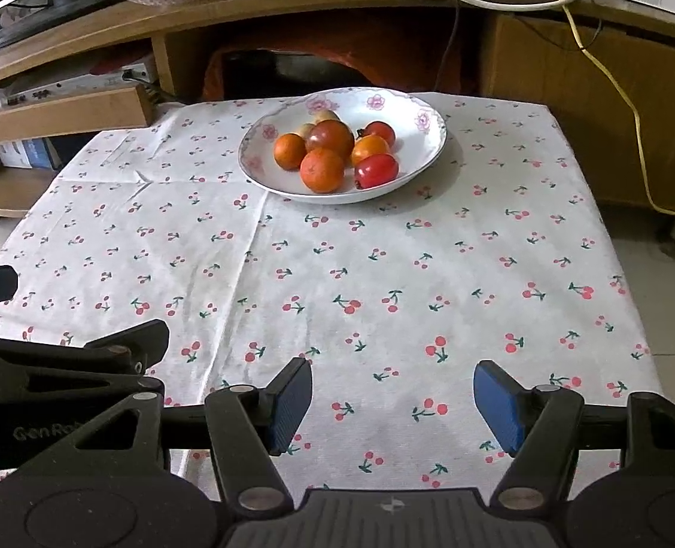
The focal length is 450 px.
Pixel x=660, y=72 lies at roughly 0.38 metres from the camera.
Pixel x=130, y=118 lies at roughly 0.50 metres from the camera.
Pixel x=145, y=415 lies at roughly 0.08 metres from the camera.
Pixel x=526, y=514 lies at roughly 0.05 metres from the camera.
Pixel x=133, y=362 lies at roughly 0.15 metres from the camera.
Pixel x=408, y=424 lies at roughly 0.23 metres from the camera.
